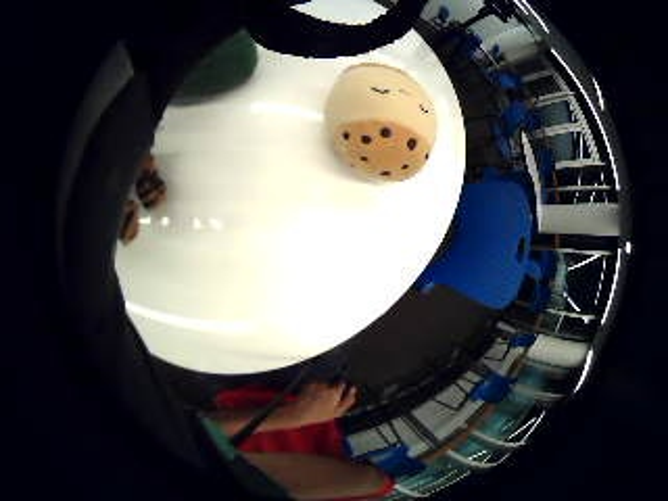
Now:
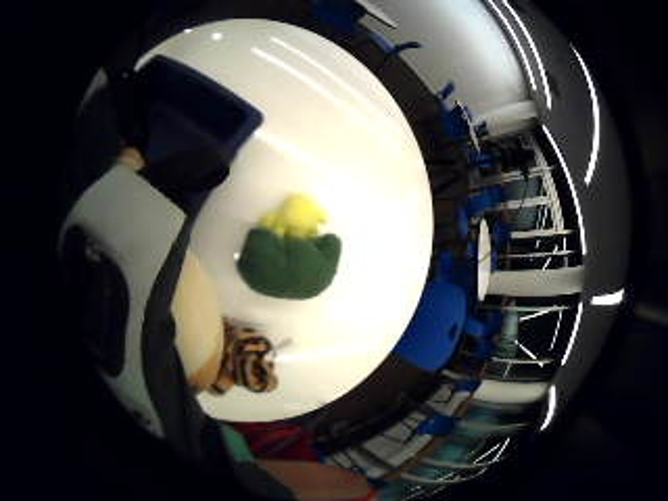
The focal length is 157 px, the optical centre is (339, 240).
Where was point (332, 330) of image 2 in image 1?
[301, 156]
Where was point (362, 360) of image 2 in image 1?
[387, 241]
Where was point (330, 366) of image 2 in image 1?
[310, 238]
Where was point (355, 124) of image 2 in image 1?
out of view
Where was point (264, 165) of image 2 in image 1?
out of view
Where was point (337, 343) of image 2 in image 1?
[316, 184]
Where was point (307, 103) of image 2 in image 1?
out of view
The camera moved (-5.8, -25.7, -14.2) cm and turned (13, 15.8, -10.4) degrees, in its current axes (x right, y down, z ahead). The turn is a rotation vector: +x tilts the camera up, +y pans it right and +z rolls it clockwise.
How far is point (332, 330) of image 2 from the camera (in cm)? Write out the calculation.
Match in image 1: (301, 156)
Lens distortion: too large to triangulate
Estimated depth ~ 30.3 cm
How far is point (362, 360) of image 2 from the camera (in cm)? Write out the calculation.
Match in image 1: (387, 241)
Lens distortion: too large to triangulate
Estimated depth ~ 34.4 cm
